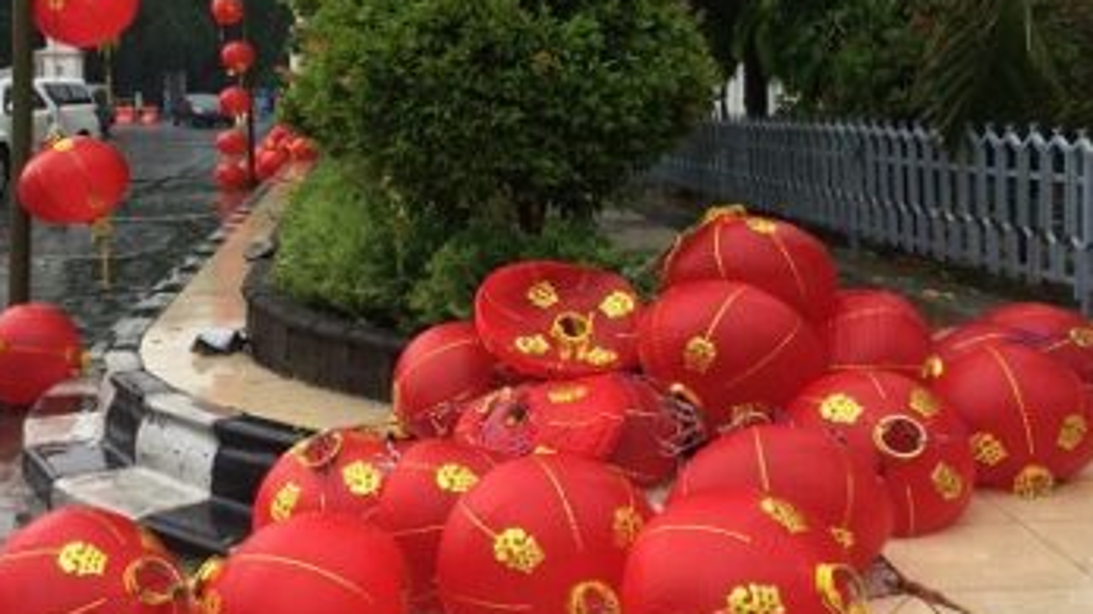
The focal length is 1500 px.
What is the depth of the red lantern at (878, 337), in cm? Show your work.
Opposite edges: (825, 335), (932, 335)
Real span ~ 33.9 cm
Apparent span = 932 - 825 = 107 px
Depth = focal length * real span / apparent span = 1500 * 33.9 / 107 = 475.2 cm
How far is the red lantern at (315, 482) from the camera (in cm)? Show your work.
Opposite edges: (261, 482), (393, 464)
Real span ~ 35.0 cm
Apparent span = sqrt((393 - 261)**2 + (482 - 464)**2) = 133 px
Depth = focal length * real span / apparent span = 1500 * 35.0 / 133 = 394.7 cm
